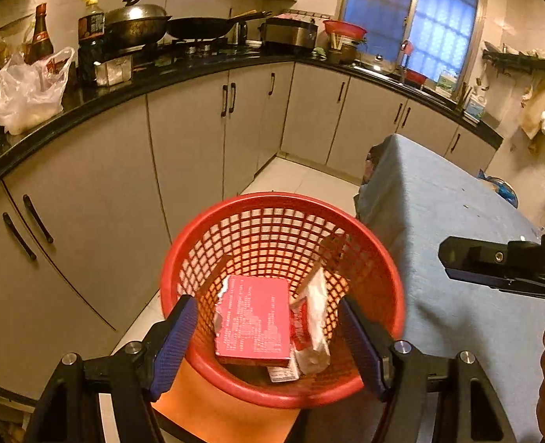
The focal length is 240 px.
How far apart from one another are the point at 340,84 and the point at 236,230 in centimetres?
139.3

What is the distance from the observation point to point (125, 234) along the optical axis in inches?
23.37

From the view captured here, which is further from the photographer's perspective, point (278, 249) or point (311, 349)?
point (278, 249)

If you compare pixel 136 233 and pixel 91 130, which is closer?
pixel 91 130

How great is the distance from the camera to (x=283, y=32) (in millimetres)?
1147

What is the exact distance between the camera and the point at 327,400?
119 millimetres

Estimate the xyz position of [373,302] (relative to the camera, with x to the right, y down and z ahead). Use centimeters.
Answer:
(10.0, 7.8, 21.2)

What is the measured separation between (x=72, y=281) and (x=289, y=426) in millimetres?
575

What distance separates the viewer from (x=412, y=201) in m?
0.31

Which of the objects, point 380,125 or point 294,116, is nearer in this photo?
point 380,125

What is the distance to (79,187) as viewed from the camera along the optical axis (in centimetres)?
39.5

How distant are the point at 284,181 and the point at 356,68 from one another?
961 millimetres

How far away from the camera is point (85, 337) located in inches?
19.57

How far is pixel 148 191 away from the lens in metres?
0.63

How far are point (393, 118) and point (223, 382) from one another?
156.1 centimetres

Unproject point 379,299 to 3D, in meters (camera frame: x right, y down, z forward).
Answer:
(0.102, 0.073, 0.204)

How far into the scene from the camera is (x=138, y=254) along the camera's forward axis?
67.9 cm
